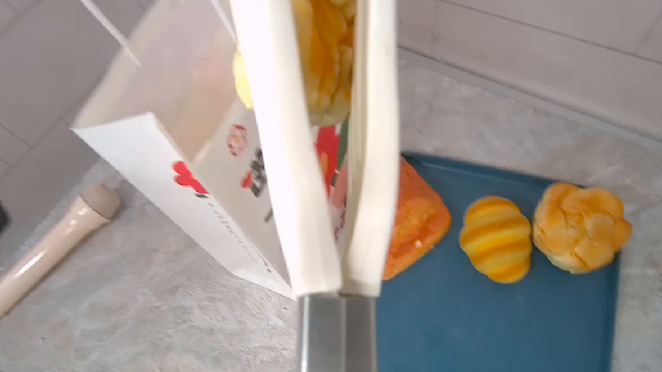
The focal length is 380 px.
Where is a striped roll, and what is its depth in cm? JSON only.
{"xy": [495, 238], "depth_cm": 37.9}
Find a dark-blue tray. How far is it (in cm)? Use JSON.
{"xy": [505, 366], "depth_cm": 37.2}
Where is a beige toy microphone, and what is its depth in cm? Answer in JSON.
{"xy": [44, 261], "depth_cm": 52.1}
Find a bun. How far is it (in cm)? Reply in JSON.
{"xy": [581, 227], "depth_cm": 37.1}
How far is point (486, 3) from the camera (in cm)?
46.3
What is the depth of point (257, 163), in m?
0.28
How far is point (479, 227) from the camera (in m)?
0.39
